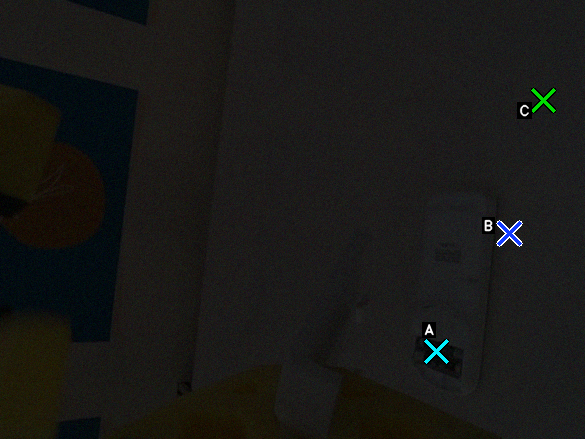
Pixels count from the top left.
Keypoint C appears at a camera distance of 30.3 centimetres.
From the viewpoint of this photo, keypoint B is 31.4 centimetres away.
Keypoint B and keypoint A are 10.0 centimetres apart.
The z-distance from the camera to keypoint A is 33.7 centimetres.
